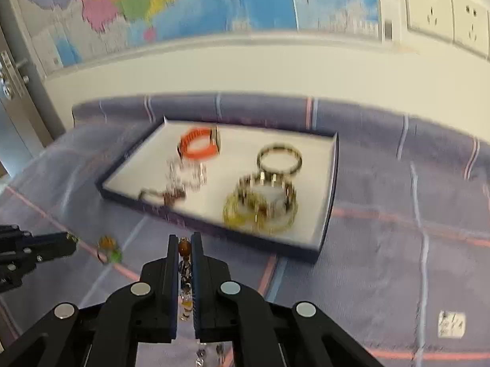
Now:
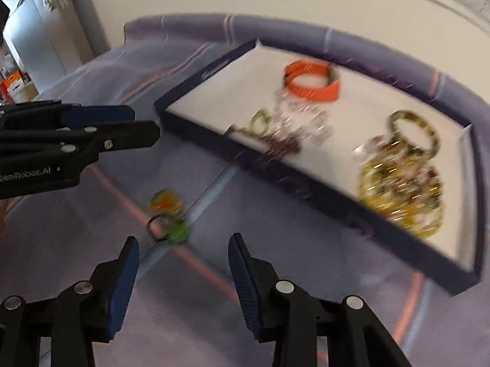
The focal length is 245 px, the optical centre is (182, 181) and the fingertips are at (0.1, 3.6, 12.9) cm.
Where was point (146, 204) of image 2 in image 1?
[96, 244]
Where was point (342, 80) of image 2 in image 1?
[221, 137]
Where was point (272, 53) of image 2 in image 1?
[175, 126]
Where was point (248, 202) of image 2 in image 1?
[154, 234]
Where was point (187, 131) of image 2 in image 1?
[116, 198]
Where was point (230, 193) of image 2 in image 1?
[143, 231]
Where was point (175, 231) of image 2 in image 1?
[114, 257]
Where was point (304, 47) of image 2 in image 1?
[199, 115]
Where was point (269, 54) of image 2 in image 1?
[173, 127]
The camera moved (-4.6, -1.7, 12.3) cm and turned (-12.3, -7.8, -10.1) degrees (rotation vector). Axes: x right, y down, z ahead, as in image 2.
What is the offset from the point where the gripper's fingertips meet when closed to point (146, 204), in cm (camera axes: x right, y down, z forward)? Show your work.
In image 1: (96, 244)
Lens distortion: too large to triangulate
Depth by eye: about 18.1 cm
Right of the camera = (x - centre x) * depth / focal length = (146 - 182) * 18.1 / 245 = -2.7 cm
Down from the camera = (y - centre y) * depth / focal length = (204 - 181) * 18.1 / 245 = 1.7 cm
From the fingertips = (right, down, depth) - fingertips = (-2.7, 1.7, 18.1) - (0.1, 3.6, 12.9) = (-2.8, -1.9, 5.2) cm
Between the fingers? no
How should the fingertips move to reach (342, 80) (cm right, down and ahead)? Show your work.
In image 1: (221, 137)
Lens distortion: too large to triangulate
Depth by eye: about 21.4 cm
Right of the camera: about 18.0 cm
Down from the camera: about -11.3 cm
From the fingertips = (right, down, depth) - fingertips = (18.0, -11.3, 21.4) - (0.1, 3.6, 12.9) = (17.9, -14.9, 8.5) cm
Between the fingers? no
